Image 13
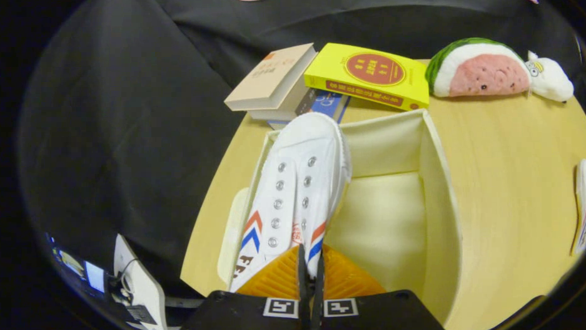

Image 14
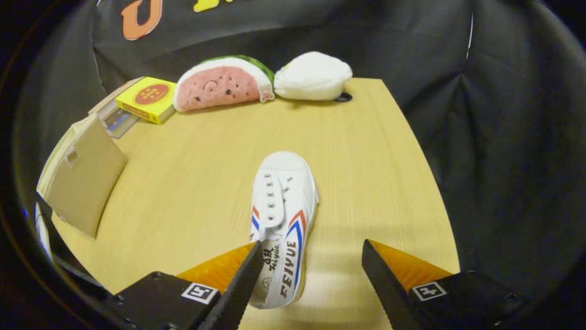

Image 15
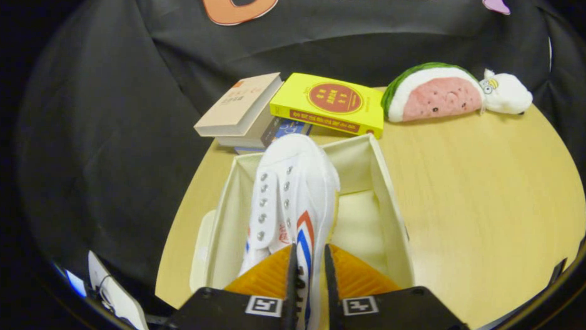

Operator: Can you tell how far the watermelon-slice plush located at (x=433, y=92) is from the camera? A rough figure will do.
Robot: around 35 cm
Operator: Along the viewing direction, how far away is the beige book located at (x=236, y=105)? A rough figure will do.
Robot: around 50 cm
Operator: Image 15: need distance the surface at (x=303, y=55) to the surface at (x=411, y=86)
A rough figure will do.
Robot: around 43 cm
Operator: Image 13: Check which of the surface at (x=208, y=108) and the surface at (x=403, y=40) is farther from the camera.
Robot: the surface at (x=208, y=108)
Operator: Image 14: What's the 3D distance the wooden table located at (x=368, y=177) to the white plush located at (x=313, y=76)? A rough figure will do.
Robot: around 29 cm
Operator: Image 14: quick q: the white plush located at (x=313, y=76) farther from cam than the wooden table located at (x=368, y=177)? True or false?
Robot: true
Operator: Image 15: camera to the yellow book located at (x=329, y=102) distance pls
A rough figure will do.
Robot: around 44 cm
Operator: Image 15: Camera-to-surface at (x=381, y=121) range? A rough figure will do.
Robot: around 41 cm
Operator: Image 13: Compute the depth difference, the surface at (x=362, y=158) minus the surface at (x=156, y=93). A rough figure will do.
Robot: around -34 cm
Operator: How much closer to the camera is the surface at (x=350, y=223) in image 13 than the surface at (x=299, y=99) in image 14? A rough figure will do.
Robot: 19 cm
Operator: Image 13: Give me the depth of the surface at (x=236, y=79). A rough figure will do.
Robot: around 81 cm
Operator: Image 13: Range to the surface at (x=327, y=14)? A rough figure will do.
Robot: around 47 cm
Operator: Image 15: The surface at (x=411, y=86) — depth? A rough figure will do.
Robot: around 37 cm
